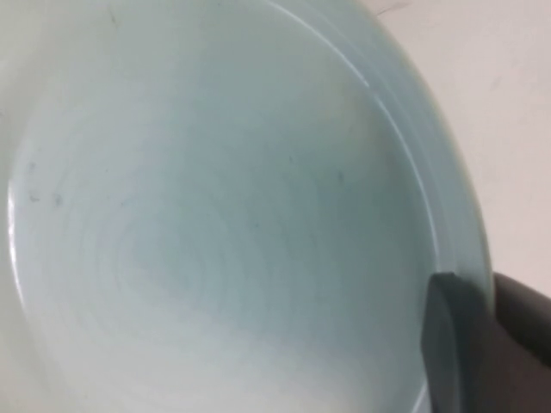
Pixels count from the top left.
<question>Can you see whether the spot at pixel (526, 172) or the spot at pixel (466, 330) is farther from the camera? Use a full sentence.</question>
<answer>Of the pair the spot at pixel (526, 172) and the spot at pixel (466, 330), the one farther out is the spot at pixel (526, 172).</answer>
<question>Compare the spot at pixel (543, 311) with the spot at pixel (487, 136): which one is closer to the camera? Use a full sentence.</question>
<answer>In the comparison between the spot at pixel (543, 311) and the spot at pixel (487, 136), the closer to the camera is the spot at pixel (543, 311).</answer>
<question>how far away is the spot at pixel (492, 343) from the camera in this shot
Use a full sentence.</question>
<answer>The spot at pixel (492, 343) is at a depth of 83 millimetres.</answer>
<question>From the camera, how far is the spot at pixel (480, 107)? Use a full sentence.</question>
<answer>The distance between the lens and the spot at pixel (480, 107) is 223 millimetres.</answer>
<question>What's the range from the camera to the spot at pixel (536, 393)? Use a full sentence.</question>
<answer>Along the camera's viewing axis, the spot at pixel (536, 393) is 68 millimetres out.</answer>
